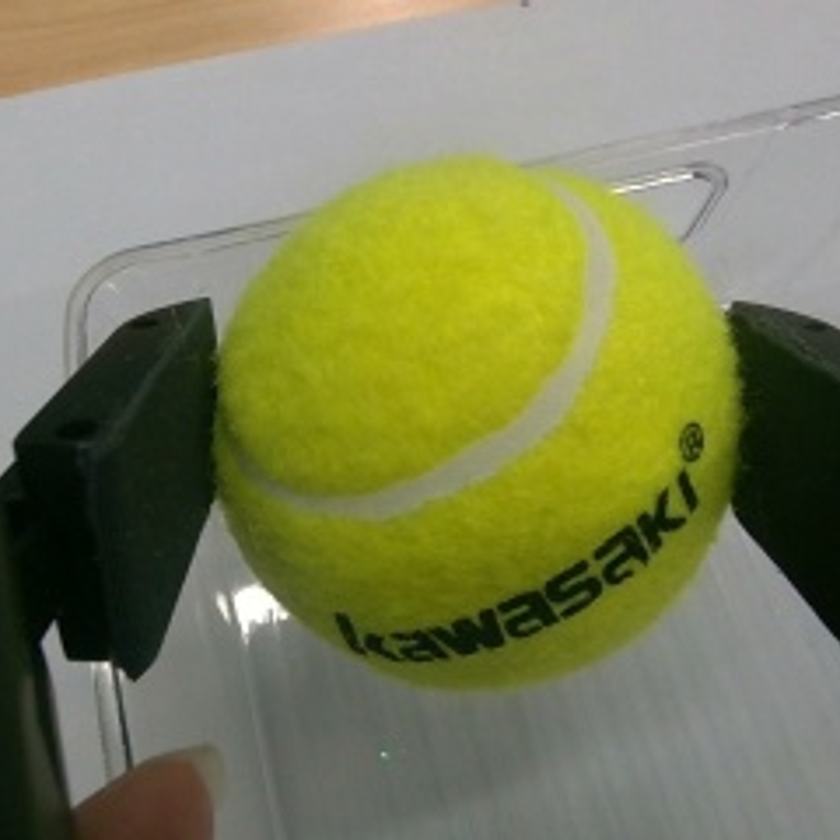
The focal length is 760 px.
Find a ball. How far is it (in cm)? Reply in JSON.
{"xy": [474, 421], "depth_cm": 6.3}
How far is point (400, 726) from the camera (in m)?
0.158
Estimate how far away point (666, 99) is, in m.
0.232
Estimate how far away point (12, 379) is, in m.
0.202
